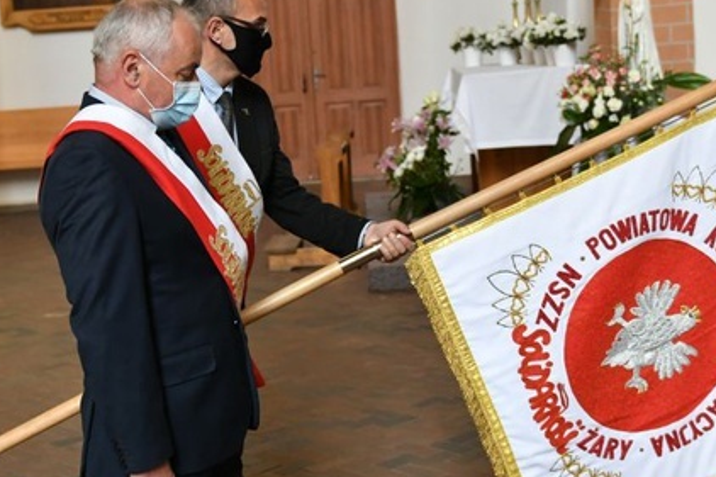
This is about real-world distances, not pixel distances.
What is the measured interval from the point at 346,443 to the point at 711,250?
2279 mm

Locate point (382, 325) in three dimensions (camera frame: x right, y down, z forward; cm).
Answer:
(14, 50, 831)

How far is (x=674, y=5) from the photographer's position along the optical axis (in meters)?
9.25

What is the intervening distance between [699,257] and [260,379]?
4.27 ft

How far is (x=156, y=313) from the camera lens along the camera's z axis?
3.15 metres

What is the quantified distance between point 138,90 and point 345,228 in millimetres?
1018

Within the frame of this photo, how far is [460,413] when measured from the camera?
632 cm

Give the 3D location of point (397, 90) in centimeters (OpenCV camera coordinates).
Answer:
(44, -163, 1588)

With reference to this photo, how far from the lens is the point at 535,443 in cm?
392

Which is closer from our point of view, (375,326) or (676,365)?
(676,365)

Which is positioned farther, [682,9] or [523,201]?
[682,9]

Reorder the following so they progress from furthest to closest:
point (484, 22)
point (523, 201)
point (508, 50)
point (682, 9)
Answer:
point (484, 22)
point (508, 50)
point (682, 9)
point (523, 201)

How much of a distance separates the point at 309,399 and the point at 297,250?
12.5 feet

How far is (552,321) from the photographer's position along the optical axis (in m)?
3.94

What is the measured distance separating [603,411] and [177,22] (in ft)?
5.44

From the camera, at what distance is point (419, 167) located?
10019 millimetres

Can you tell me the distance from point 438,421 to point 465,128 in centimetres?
386

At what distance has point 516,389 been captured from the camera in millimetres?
3908

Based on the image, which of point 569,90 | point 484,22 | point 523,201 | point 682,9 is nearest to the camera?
point 523,201

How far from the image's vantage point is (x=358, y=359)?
295 inches

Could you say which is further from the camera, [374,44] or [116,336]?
[374,44]

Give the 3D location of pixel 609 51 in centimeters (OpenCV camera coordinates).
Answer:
(168, -125, 962)

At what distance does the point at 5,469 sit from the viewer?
19.3 ft
